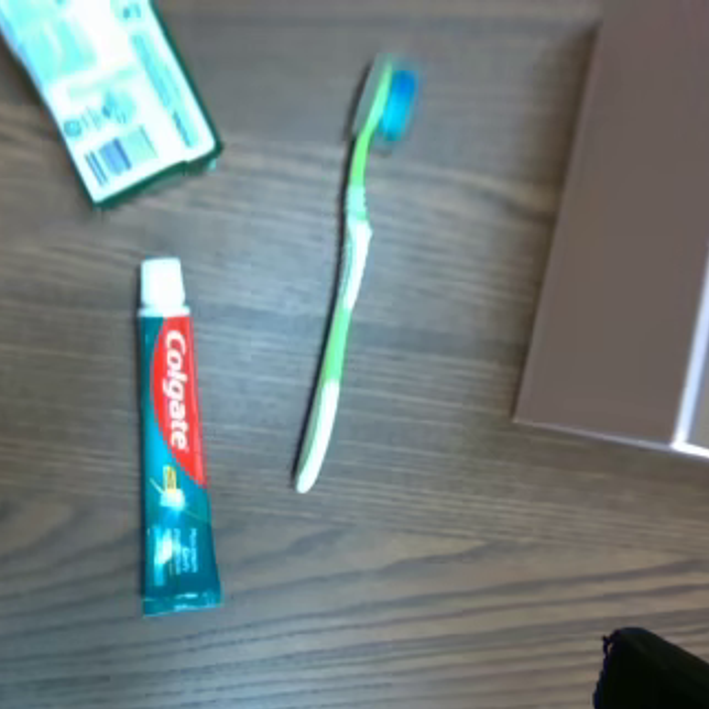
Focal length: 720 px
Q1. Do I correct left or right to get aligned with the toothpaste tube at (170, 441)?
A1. left

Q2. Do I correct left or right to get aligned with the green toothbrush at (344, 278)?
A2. right

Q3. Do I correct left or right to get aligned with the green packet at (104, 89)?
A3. left

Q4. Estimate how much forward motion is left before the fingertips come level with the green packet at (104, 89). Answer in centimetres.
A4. 22.1 cm

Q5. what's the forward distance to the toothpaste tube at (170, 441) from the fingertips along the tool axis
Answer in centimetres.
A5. 17.9 cm

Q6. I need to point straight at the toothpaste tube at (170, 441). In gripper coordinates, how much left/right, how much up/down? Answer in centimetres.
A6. 3.3 cm left, then 6.9 cm down

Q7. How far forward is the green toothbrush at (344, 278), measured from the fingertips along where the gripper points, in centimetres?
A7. 22.7 cm

